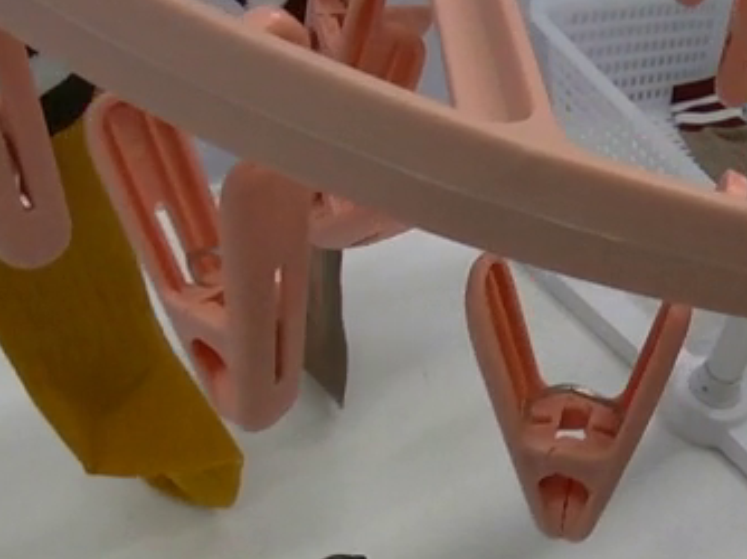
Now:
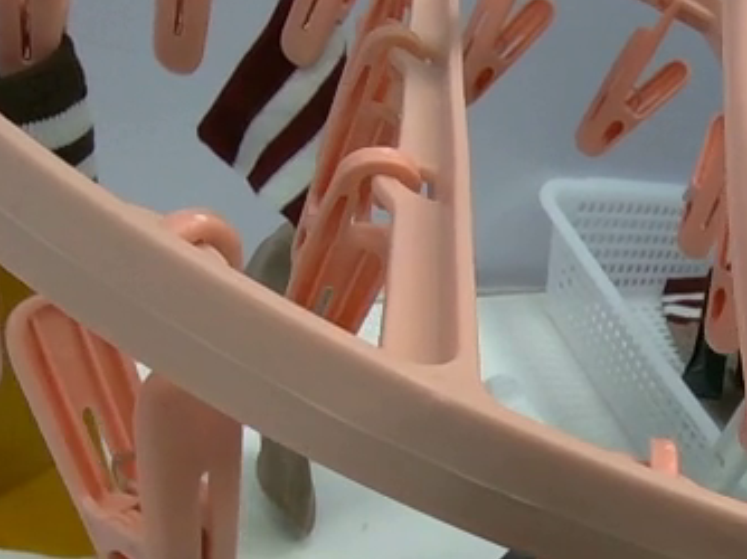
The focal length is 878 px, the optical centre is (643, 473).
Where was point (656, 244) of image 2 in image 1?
[656, 50]
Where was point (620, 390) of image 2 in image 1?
hidden
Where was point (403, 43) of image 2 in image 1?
out of view
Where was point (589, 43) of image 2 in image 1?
out of view
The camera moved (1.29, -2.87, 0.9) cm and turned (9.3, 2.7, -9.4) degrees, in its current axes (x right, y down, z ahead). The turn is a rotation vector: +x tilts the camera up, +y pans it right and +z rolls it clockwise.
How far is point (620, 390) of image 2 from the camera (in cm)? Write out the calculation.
Match in image 1: hidden, so can't triangulate
Depth by eye ≈ 68.8 cm
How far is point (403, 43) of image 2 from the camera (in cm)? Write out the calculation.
Match in image 1: out of view, so can't triangulate
Depth by eye ≈ 16.7 cm
